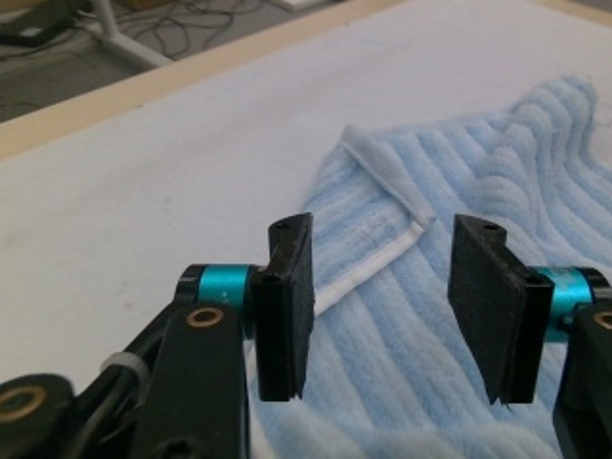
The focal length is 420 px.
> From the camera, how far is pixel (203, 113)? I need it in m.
0.277 m
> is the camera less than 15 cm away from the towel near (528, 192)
no
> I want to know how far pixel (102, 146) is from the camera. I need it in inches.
10.0 in
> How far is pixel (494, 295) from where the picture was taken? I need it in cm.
8.0 cm
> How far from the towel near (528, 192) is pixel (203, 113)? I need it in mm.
204 mm
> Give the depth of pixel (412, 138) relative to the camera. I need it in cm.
25.8 cm
